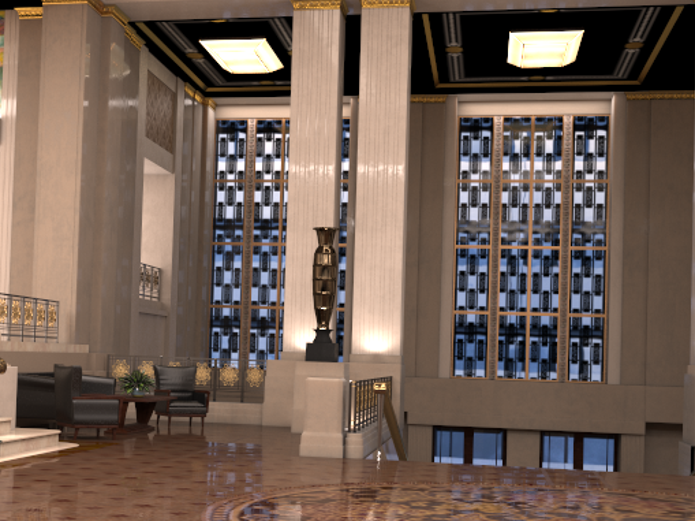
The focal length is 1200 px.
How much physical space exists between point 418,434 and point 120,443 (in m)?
11.7

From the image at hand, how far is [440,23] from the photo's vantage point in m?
20.1

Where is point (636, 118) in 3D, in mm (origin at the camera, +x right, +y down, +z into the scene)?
(5547, -2726, 24224)

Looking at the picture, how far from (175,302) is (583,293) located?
8.14m

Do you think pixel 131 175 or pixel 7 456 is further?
pixel 131 175

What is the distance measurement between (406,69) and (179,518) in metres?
11.7

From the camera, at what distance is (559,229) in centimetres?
2481

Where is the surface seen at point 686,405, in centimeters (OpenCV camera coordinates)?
(475, 206, 1758)

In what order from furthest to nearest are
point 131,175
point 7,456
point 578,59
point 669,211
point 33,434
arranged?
1. point 669,211
2. point 578,59
3. point 131,175
4. point 33,434
5. point 7,456

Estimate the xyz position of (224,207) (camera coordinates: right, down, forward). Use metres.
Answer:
(-2.62, -1.13, 25.62)

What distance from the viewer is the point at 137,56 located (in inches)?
805

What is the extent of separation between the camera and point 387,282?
17.7 meters

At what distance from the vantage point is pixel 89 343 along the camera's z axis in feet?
59.5

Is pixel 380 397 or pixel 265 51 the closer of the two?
pixel 380 397

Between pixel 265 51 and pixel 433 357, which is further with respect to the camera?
pixel 433 357

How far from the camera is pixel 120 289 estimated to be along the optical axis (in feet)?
64.2

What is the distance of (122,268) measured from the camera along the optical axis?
19.7 meters

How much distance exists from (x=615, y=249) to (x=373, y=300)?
8015mm

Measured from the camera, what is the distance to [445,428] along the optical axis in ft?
79.6

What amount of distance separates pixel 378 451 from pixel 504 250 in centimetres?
1309

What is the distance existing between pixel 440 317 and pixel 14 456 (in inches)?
565

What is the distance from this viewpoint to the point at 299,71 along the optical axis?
18.1m

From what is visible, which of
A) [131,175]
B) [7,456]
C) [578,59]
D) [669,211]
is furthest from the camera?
[669,211]
